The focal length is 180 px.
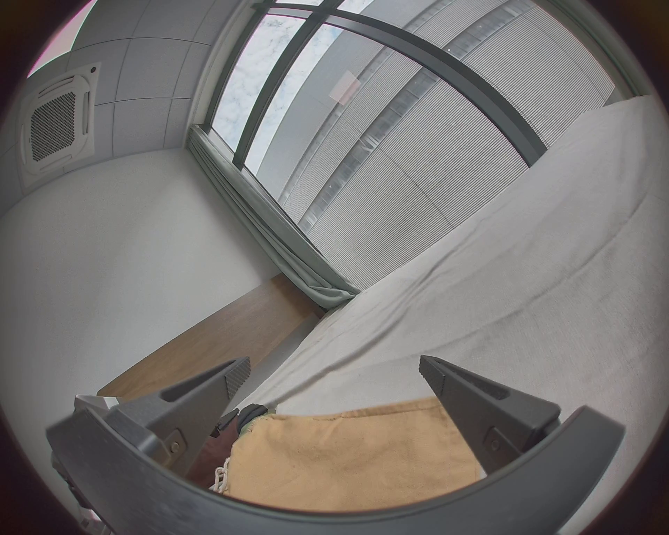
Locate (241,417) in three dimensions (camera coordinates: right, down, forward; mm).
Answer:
(-268, 436, 401)

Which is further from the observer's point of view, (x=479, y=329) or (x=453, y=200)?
(x=453, y=200)

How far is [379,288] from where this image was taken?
2.913ft

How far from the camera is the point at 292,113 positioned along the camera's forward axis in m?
1.000

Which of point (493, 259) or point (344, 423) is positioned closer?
point (344, 423)

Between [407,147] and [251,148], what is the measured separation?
1289mm

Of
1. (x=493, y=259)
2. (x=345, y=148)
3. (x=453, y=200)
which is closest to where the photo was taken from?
(x=493, y=259)

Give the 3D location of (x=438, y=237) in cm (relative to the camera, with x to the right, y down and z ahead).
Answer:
(54.9, -16.6, 85.3)

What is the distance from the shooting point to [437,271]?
0.491 m

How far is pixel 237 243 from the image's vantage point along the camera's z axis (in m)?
1.302

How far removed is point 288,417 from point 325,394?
3.79 inches

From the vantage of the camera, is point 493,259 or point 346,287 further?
point 346,287

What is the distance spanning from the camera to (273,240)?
1.252 m

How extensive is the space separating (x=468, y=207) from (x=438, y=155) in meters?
0.295

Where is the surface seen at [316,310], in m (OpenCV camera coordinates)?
(-0.127, 0.316, 1.339)

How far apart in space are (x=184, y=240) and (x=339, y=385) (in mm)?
1366

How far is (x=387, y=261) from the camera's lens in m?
1.034

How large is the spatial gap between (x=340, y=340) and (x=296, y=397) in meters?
0.253

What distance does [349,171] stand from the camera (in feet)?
3.231

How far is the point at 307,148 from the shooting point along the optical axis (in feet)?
3.445

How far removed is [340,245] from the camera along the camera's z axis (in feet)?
3.784

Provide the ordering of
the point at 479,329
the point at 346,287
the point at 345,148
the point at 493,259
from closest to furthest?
the point at 479,329, the point at 493,259, the point at 345,148, the point at 346,287

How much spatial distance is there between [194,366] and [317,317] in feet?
2.813
